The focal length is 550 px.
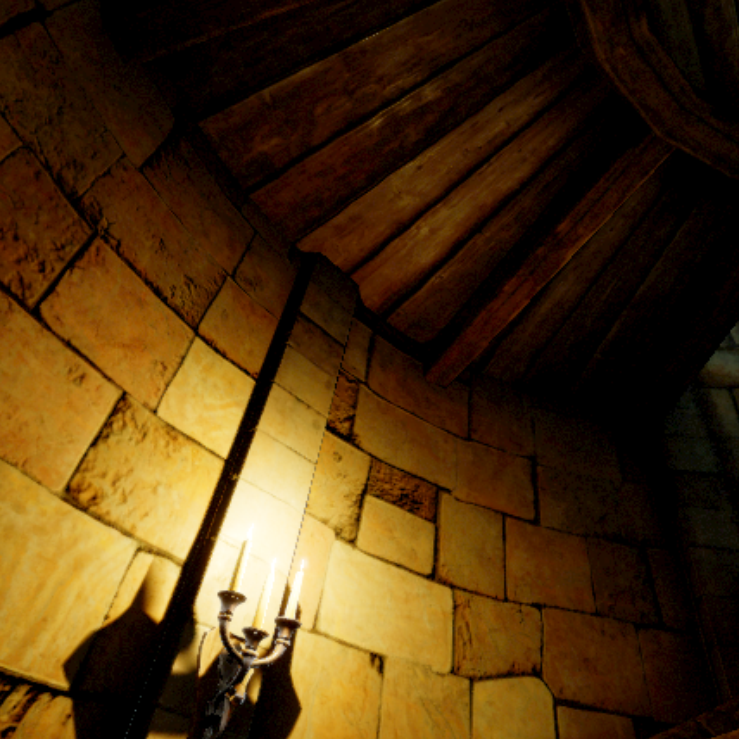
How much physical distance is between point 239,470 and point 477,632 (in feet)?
6.38

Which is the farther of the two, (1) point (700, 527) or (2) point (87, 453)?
(1) point (700, 527)

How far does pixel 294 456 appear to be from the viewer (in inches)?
134

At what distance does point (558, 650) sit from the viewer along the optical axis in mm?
3722

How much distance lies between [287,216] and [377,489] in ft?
7.34

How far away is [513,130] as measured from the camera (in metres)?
3.71

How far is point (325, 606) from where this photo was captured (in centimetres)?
319

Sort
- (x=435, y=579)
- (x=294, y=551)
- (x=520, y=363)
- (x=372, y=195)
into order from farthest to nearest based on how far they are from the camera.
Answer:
(x=520, y=363) → (x=372, y=195) → (x=435, y=579) → (x=294, y=551)

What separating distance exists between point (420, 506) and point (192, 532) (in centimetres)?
177

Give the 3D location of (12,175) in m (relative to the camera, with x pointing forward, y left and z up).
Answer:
(2.55, 1.62, 0.88)

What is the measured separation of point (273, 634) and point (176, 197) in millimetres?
2699

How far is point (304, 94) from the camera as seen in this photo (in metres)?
3.74

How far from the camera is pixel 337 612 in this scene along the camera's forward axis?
323 cm

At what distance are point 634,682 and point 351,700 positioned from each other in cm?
203

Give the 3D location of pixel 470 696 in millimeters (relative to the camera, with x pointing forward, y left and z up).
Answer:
(3348, -624, -2016)

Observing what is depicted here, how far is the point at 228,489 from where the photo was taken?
3027 millimetres

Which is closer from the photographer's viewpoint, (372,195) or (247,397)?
(247,397)

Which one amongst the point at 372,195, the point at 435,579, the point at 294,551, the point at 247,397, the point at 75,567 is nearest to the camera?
the point at 75,567

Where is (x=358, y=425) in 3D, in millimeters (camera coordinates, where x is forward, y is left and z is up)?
(4126, 81, -423)

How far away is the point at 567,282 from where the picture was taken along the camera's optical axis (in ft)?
14.7

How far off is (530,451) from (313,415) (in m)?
2.20

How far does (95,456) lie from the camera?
2596 millimetres

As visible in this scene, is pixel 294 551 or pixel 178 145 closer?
pixel 294 551
